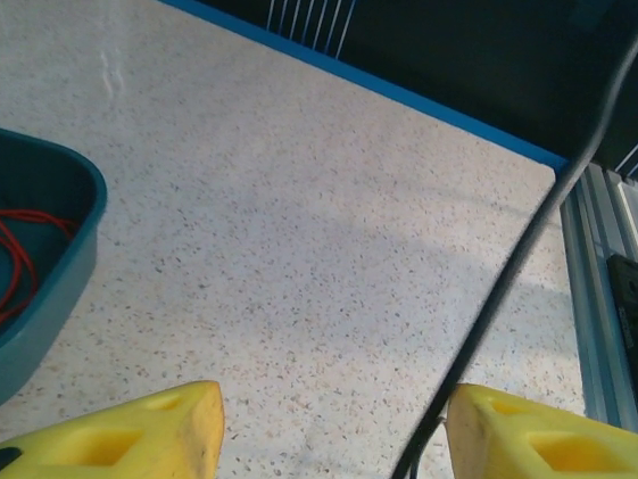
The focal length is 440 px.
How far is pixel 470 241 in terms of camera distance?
0.417 meters

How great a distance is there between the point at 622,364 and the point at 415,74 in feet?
1.449

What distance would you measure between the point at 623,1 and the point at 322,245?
1.515ft

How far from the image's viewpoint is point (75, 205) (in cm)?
28.6

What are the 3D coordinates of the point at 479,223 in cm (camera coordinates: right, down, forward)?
(16.1, -1.6, 44.1)

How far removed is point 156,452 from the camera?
0.209 ft

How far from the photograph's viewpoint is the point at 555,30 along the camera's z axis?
0.534m

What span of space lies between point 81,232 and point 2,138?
0.092 metres

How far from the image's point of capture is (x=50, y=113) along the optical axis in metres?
0.388

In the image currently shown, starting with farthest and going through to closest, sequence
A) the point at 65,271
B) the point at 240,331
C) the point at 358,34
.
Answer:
the point at 358,34 → the point at 240,331 → the point at 65,271

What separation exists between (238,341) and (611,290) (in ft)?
1.196

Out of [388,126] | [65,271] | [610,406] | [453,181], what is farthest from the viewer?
[388,126]

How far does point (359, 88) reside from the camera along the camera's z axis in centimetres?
58.0

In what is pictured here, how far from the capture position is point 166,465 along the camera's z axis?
0.213 feet

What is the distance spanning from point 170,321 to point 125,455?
226mm

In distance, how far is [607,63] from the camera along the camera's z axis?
0.537 metres

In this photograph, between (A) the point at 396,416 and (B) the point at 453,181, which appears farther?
(B) the point at 453,181

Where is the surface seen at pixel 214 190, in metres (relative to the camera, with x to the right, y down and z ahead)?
(-0.088, -0.041, 0.375)

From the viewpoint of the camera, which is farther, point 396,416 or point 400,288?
point 400,288

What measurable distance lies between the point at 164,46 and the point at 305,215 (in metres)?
0.300

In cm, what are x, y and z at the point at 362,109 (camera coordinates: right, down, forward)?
(5.3, -15.8, 54.2)

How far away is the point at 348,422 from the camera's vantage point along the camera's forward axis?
0.265 metres

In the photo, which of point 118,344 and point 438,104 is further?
point 438,104
